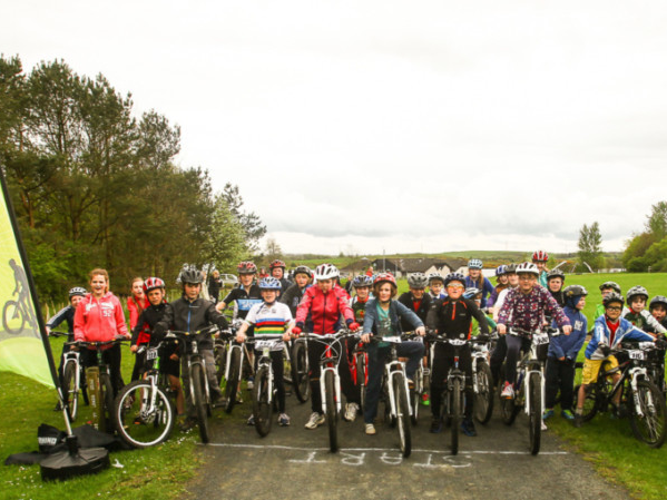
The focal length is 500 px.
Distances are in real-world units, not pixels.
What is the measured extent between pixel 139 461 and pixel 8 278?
2.53 m

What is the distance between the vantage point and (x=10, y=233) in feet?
17.6

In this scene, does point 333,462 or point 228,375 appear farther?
point 228,375

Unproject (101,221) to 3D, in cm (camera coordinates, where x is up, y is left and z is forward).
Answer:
(158, 1266, 2824)

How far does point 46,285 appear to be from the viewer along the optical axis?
78.5ft

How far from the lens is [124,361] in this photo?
14.1m

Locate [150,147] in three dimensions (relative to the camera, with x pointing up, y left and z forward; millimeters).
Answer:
(6507, 11573, 32599)

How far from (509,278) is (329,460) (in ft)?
16.4

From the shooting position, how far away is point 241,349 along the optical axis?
767cm

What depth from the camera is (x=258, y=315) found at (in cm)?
751

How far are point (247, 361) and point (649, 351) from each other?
6391mm

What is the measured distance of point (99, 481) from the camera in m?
5.50

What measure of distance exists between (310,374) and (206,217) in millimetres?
32641

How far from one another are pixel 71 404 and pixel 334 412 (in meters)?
4.72

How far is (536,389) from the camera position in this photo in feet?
19.9

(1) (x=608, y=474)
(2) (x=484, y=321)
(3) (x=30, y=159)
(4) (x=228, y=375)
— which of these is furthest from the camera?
(3) (x=30, y=159)

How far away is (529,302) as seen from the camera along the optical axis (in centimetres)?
708

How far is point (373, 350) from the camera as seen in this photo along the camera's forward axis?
276 inches

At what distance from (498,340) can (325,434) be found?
9.81ft

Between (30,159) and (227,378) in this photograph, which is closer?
(227,378)

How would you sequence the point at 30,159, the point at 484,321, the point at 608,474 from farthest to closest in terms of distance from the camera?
the point at 30,159 → the point at 484,321 → the point at 608,474

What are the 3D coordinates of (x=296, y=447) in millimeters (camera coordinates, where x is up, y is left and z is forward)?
(-2580, 476, 6622)

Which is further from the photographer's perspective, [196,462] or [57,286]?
[57,286]
